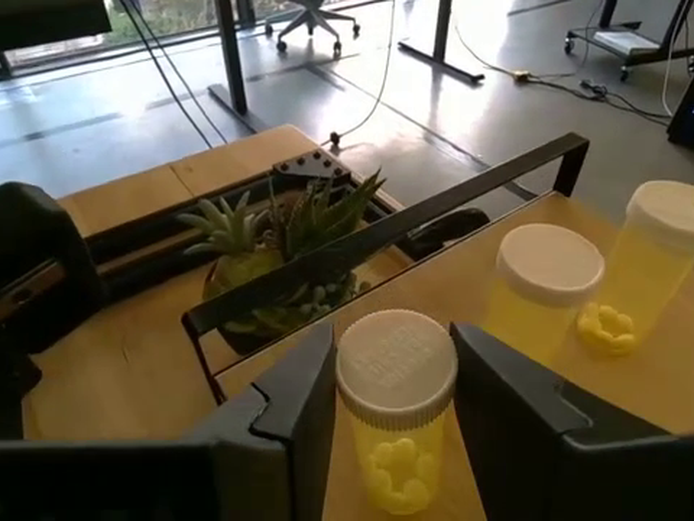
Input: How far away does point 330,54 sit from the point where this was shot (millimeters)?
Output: It's 3119mm away.
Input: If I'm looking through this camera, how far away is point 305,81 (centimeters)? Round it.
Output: 282cm or so.
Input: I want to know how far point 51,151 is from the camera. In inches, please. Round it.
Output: 89in, roughly.
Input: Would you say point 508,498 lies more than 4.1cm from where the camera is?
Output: yes
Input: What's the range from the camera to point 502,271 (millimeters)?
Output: 125mm or so.
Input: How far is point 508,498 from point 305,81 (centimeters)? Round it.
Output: Looks like 297cm.
